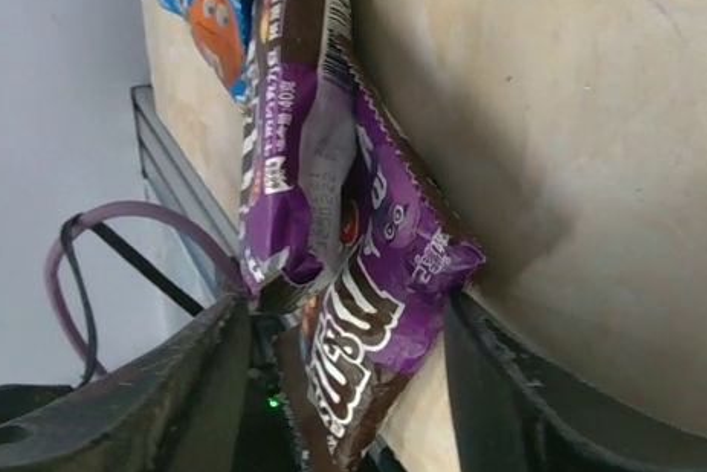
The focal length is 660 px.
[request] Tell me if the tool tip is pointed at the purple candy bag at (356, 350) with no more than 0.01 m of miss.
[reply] no
